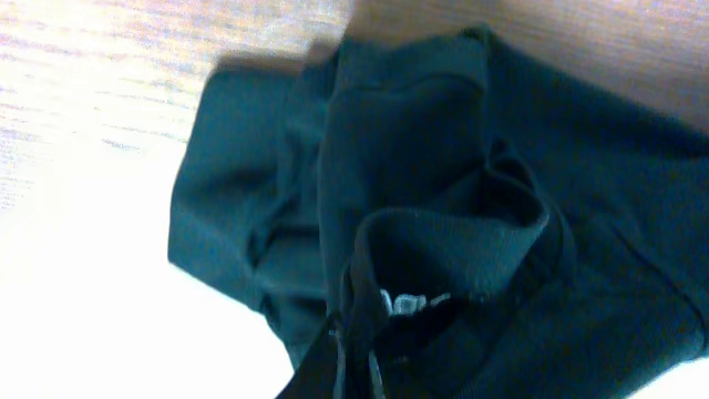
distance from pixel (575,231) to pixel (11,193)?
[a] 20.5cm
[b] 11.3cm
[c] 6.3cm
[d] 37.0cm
d

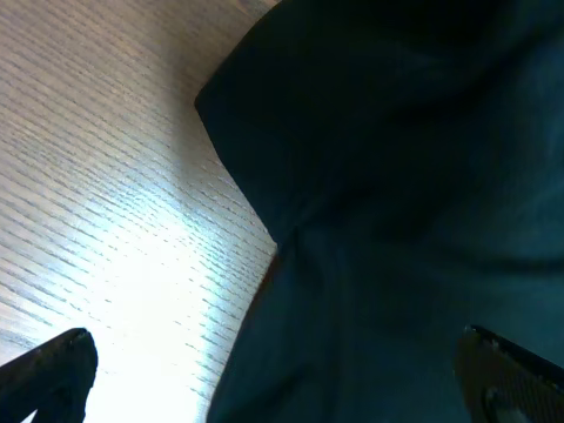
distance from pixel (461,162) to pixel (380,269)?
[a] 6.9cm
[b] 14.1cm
a

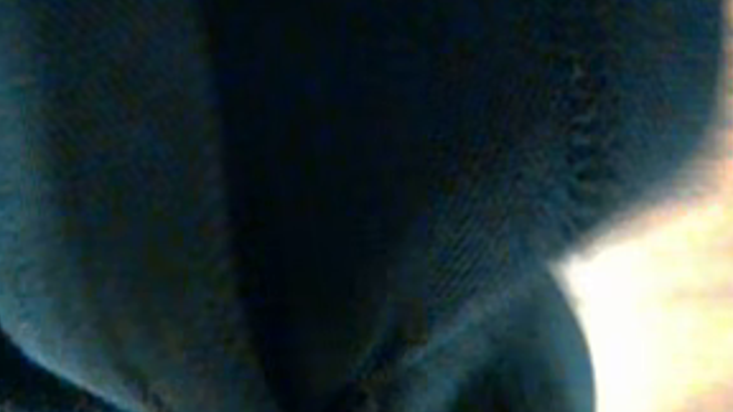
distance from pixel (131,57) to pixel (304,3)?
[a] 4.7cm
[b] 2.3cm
b

